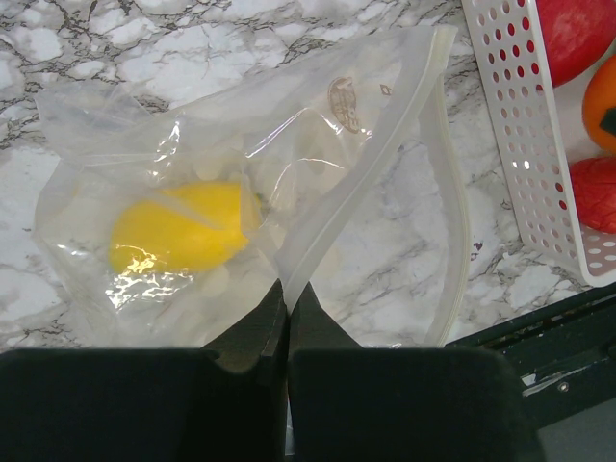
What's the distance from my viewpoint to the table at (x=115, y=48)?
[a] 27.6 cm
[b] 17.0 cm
[a] 27.6 cm
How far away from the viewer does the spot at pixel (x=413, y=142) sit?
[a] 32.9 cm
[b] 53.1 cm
[a] 32.9 cm
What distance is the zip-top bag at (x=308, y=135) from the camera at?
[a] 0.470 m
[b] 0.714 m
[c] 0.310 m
[c] 0.310 m
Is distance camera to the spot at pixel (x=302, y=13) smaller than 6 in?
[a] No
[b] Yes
[a] No
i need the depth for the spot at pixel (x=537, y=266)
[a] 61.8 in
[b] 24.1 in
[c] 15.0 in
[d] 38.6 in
[c] 15.0 in
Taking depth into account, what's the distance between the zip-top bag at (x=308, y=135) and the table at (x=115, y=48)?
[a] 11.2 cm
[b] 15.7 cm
[b] 15.7 cm
